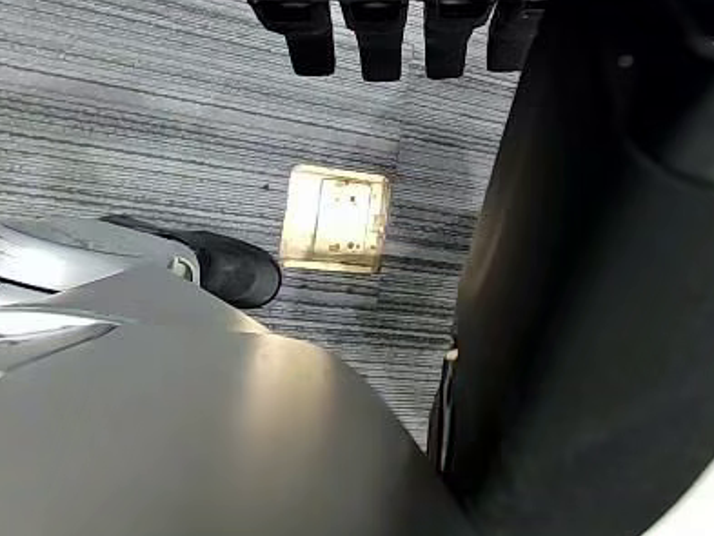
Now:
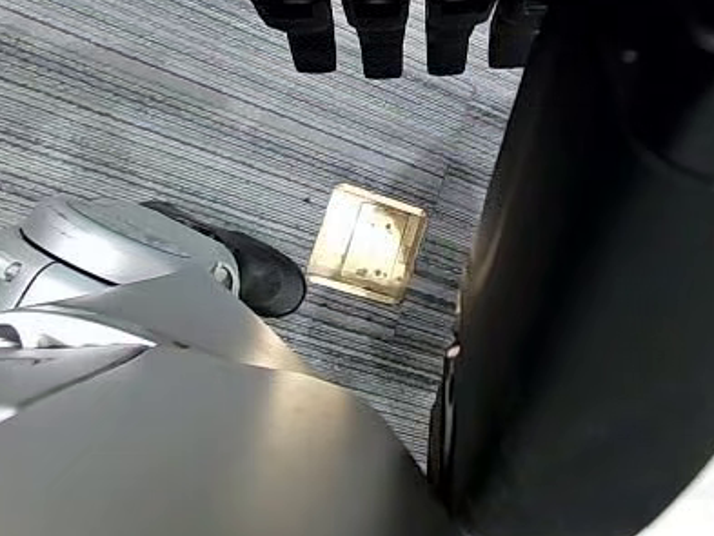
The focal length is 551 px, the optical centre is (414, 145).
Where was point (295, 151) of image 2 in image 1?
[246, 141]
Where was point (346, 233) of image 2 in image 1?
[311, 212]
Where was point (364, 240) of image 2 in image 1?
[331, 216]
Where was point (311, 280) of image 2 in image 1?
[285, 265]
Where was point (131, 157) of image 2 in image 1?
[76, 175]
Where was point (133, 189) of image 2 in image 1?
[85, 208]
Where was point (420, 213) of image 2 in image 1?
[382, 179]
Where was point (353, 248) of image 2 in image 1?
[321, 225]
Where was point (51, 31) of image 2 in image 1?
out of view
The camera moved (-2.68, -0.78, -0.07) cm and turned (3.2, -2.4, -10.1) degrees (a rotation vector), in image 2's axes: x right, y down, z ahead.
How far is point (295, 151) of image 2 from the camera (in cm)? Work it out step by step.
Match in image 1: (246, 141)
Lens distortion: small
With the camera's turn undone = (246, 141) rotated by (-3.2, 2.4, 10.1) degrees = (271, 144)
Disparity in x = 271 - 295 = -24 px
Pixels from centre = 271 - 414 = -143 px
Depth = (focal length * move right - pixels from centre * move ahead) / disparity = (551 * (-2.68) - (-143) * (-0.07)) / (-24) = (-1476.68 - 10.01) / (-24) = -1486.69 / (-24) = 61.9 cm
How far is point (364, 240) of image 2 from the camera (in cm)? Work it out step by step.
Match in image 1: (331, 216)
Lens distortion: small
With the camera's turn undone = (331, 216) rotated by (-3.2, 2.4, 10.1) degrees = (340, 233)
Disparity in x = 340 - 364 = -24 px
Pixels from centre = 340 - 414 = -74 px
Depth = (focal length * move right - pixels from centre * move ahead) / disparity = (551 * (-2.68) - (-74) * (-0.07)) / (-24) = (-1476.68 - 5.18) / (-24) = -1481.86 / (-24) = 61.7 cm
